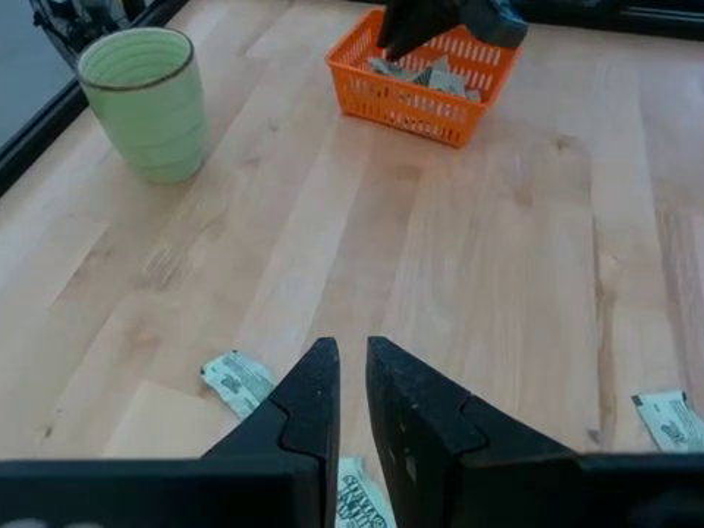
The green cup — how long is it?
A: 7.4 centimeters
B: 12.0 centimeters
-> B: 12.0 centimeters
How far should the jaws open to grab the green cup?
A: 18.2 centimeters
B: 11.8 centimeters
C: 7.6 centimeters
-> C: 7.6 centimeters
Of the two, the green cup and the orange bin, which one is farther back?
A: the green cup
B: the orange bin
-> B: the orange bin
